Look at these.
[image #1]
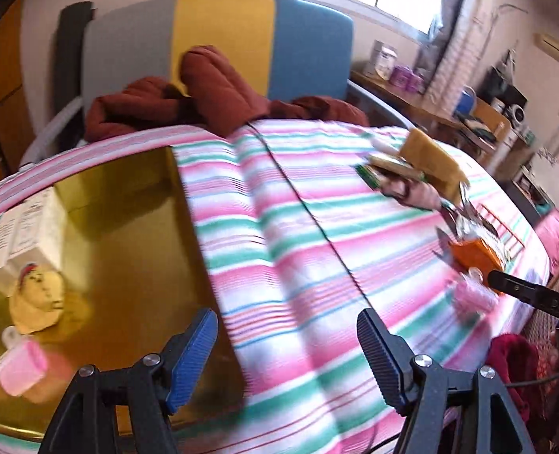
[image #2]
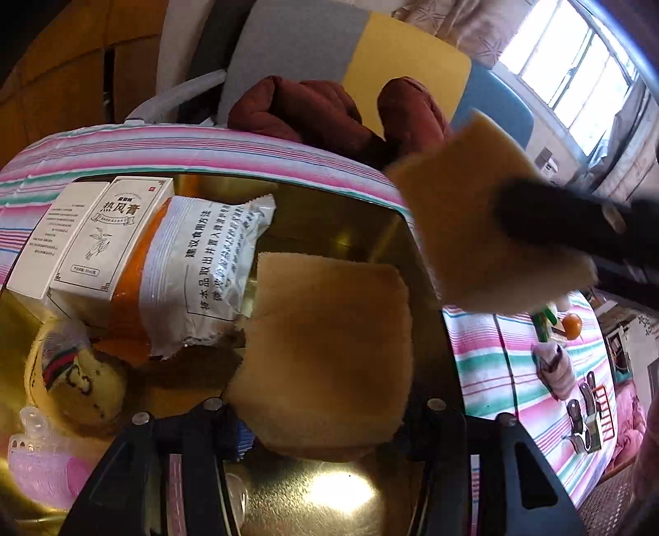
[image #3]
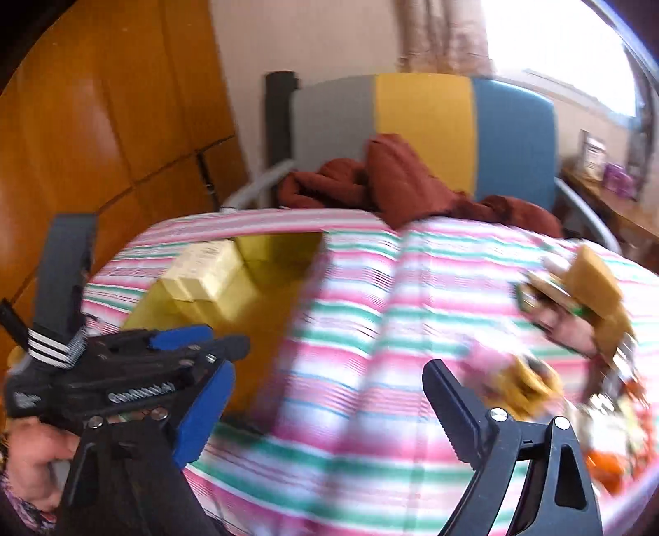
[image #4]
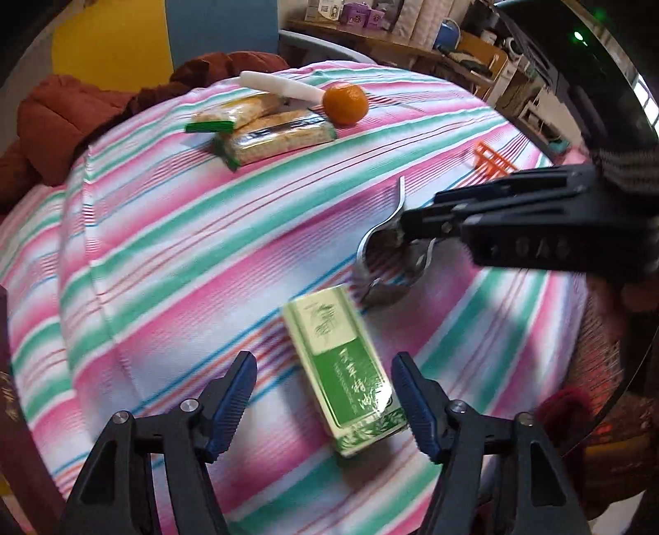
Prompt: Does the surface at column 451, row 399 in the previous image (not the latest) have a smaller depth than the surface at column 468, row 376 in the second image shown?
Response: yes

